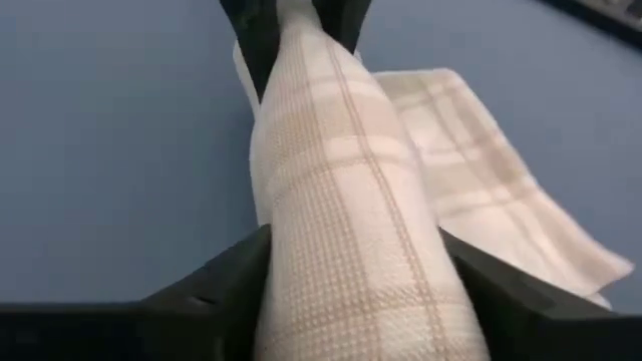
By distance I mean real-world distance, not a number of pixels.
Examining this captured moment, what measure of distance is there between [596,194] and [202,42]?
255 millimetres

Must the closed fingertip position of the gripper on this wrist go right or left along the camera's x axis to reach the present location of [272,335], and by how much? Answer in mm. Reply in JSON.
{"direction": "left", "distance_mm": 22}

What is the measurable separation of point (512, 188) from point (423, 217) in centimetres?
12.0

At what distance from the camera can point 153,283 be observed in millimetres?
118

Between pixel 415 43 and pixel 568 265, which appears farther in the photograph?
pixel 415 43

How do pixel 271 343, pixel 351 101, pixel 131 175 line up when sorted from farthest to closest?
pixel 131 175
pixel 351 101
pixel 271 343

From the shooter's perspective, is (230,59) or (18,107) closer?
(18,107)

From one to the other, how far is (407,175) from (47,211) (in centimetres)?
14.0

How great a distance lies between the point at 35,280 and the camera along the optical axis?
11.3 centimetres

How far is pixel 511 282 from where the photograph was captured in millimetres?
69

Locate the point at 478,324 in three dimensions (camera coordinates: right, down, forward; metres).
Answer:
(0.036, 0.032, 0.074)

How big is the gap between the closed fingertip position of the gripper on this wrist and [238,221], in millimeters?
55

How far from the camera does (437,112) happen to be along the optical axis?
21.2 cm

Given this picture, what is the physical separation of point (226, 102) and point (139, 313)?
0.163 m

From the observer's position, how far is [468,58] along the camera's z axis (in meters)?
0.256

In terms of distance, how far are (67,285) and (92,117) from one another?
0.089 meters

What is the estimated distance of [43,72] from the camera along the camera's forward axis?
0.177 meters

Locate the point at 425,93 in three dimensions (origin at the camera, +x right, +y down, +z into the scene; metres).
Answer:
(0.070, -0.060, 0.218)

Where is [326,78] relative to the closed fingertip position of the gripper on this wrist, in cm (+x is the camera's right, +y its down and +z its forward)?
(-0.9, -5.5, 0.6)

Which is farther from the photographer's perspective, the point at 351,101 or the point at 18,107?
the point at 18,107

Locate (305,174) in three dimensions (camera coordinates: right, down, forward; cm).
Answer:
(-0.5, -0.2, 9.5)

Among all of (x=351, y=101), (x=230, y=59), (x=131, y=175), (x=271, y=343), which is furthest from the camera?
(x=230, y=59)

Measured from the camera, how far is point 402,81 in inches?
8.70

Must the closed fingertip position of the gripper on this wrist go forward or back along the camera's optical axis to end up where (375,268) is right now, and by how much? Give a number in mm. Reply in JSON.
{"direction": "back", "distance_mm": 35}

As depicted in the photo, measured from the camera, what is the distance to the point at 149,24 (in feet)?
0.723

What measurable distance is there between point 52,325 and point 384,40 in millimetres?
265

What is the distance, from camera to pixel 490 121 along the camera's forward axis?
0.202 meters
